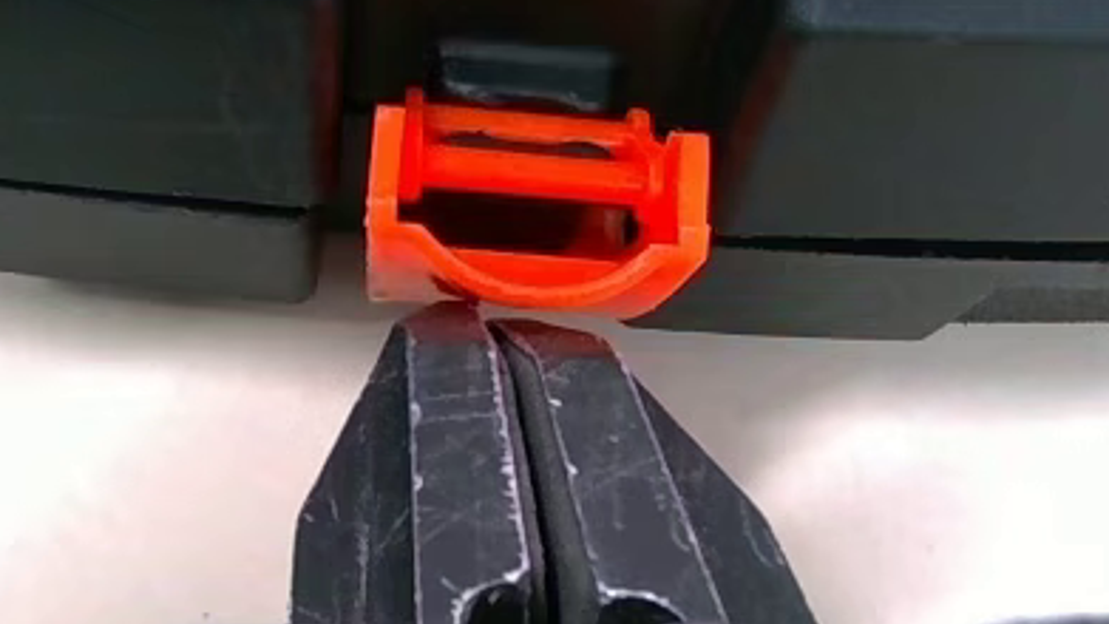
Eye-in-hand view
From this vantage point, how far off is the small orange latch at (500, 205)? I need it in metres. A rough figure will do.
0.10 m.
